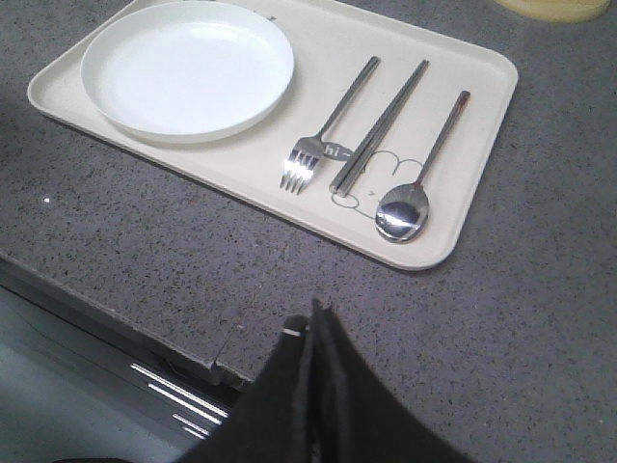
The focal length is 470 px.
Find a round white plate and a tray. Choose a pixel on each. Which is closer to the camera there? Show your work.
Round white plate: at (180, 71), depth ≈ 43.2 cm
Tray: at (333, 36), depth ≈ 47.6 cm
Comparison: 43.2 < 47.6
Closer to the camera: round white plate
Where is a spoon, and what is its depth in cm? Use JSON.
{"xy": [401, 216], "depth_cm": 34.4}
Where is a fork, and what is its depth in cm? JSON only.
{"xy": [309, 149], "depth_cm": 37.1}
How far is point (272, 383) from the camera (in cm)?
8.2
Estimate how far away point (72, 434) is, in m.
0.960
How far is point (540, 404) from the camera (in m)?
0.282
